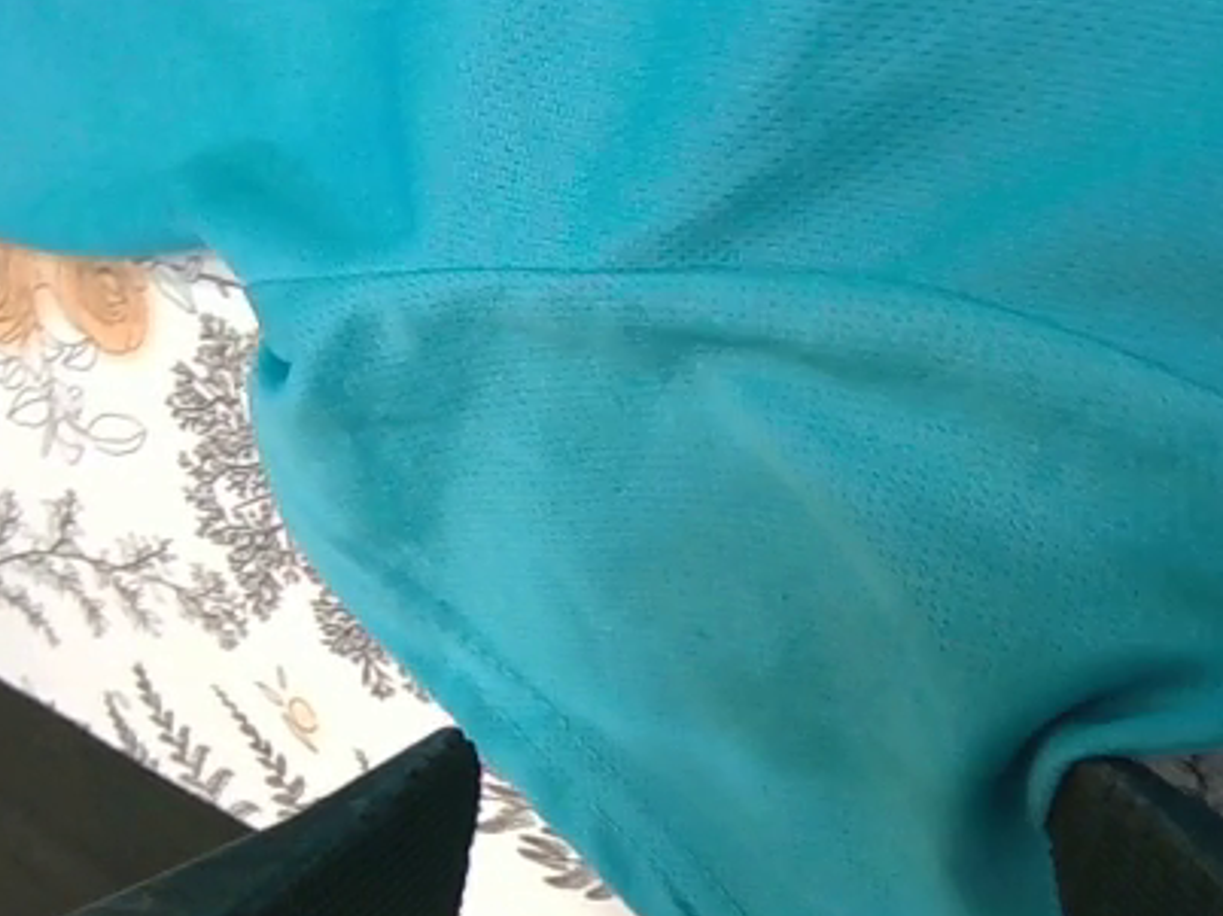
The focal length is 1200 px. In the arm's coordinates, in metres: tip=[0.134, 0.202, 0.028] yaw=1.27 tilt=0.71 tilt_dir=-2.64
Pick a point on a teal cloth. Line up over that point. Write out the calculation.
Teal cloth: pixel (902, 339)
Where the gripper would land: (808, 717)
Gap right in the picture ≈ 0.011 m
Gap up in the picture ≈ 0.051 m
Picture right, in the arm's axes = (cos(yaw), sin(yaw)) = (cos(1.27), sin(1.27)) = (0.296, 0.955)
Picture up, in the arm's axes = (-sin(yaw), cos(yaw)) = (-0.955, 0.296)
Move = gap right · picture right + gap up · picture up = 0.011 · (0.296, 0.955) + 0.051 · (-0.955, 0.296) = (-0.045, 0.026) m
New position = tip + move = (0.134, 0.202) + (-0.045, 0.026) = (0.089, 0.228) m
Length of the move = √((-0.045)² + 0.026²) = 0.052 m
Lined up before the move (within 0.02 m)? 0.052 ≥ 0.02, so no
